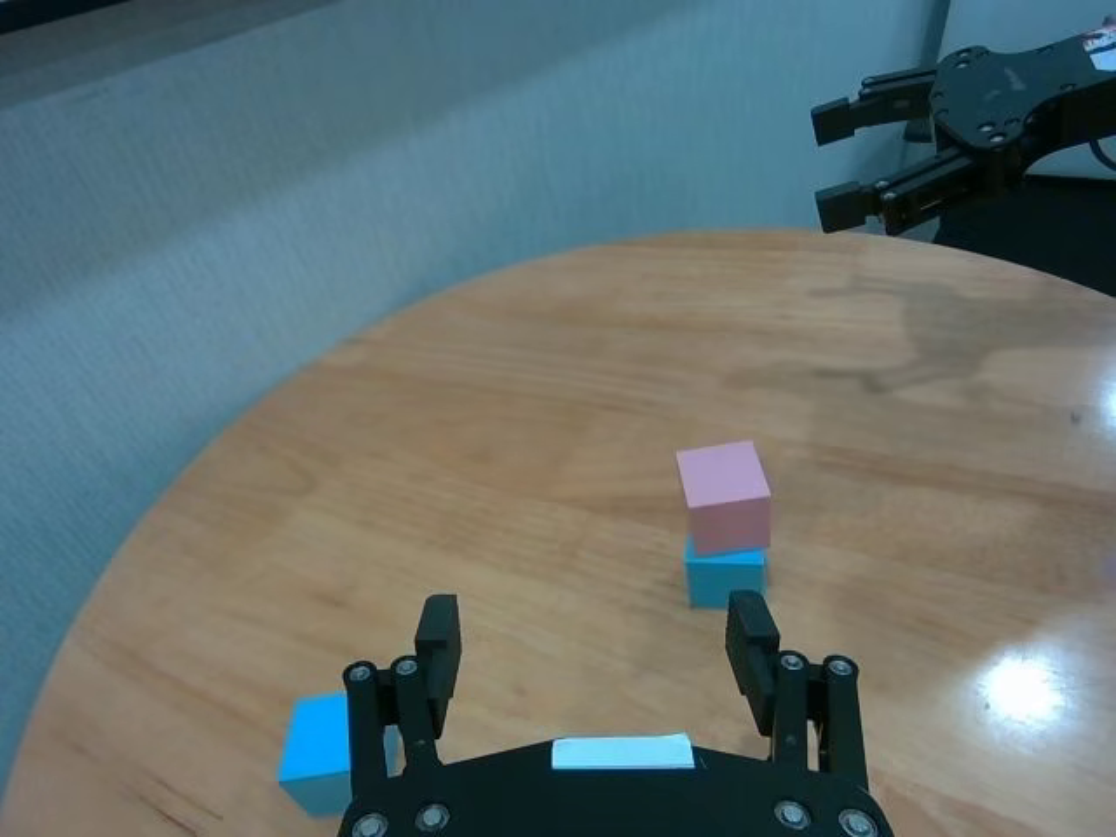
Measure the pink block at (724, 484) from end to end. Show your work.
Real size ≈ 4.0 cm
Edge pixels: (718, 445), (734, 550)
Size in the image = sqrt((734 - 718)^2 + (550 - 445)^2) = 106 px
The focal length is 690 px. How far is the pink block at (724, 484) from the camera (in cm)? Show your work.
Depth = focal length * real size / size in the image = 690 * 4.0 / 106 = 26.0 cm
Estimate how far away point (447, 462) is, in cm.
38.9
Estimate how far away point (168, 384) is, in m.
0.444
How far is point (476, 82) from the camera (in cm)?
54.0
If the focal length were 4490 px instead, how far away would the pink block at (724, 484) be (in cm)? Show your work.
Depth = focal length * real size / size in the image = 4490 * 4.0 / 106 = 169.4 cm
